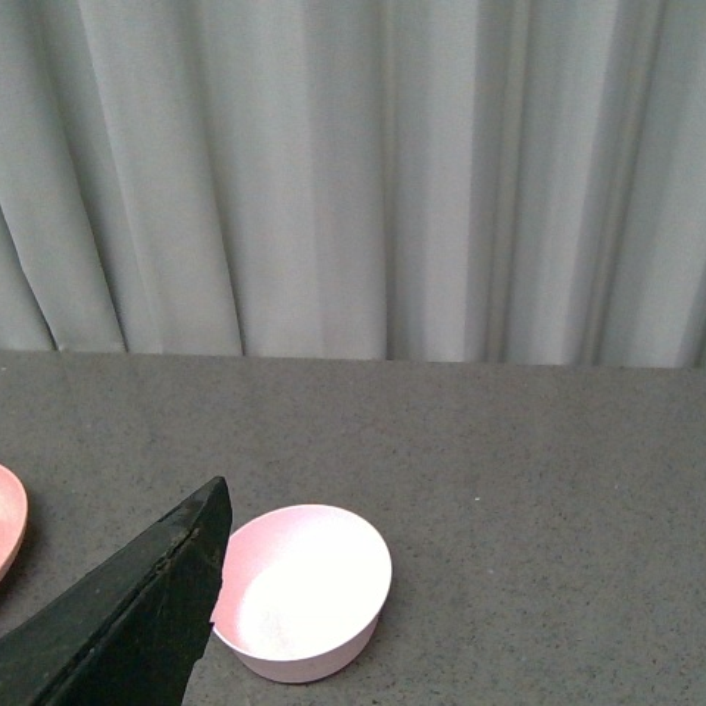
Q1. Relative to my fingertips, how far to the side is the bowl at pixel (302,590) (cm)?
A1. Left by 8.8 centimetres

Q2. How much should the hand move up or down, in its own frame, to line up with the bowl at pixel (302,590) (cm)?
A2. Down by 28.7 centimetres

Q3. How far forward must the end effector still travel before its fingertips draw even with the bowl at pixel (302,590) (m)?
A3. 0.207 metres

